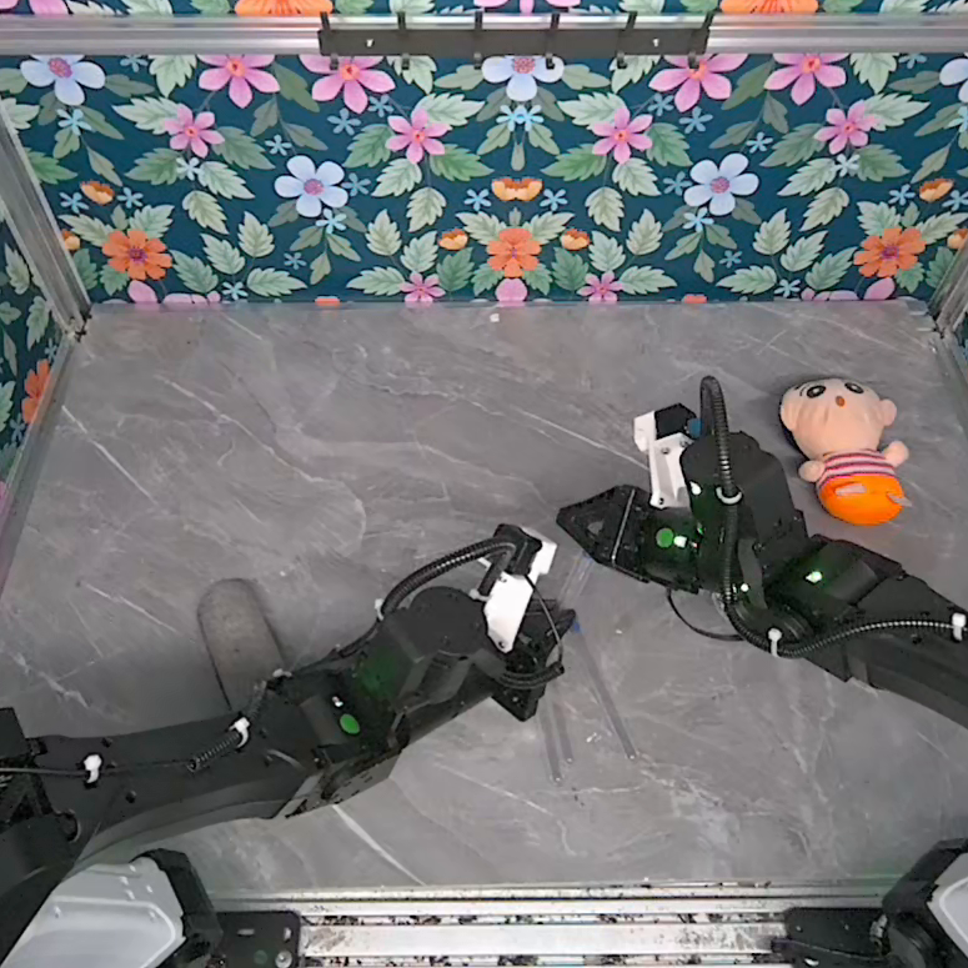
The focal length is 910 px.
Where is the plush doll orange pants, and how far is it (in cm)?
(856, 497), 97.5 cm
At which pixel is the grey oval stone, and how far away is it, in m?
(237, 631), 0.910 m
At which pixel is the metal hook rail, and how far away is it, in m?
(335, 45), 0.937 m
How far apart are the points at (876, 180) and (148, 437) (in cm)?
93.6
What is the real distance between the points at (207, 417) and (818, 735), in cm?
75.9
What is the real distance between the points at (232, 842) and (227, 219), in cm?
71.1
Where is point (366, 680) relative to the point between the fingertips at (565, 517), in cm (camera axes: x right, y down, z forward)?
-15.8, 8.8, -18.1
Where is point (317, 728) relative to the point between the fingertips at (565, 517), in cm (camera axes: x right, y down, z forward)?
-18.6, 10.9, -21.8
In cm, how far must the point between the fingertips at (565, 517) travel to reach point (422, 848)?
31.9
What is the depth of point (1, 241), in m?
1.115
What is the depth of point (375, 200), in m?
1.132
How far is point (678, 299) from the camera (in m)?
1.256
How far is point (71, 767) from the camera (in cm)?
47.1
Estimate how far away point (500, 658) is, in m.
0.701
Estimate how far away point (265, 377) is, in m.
1.161
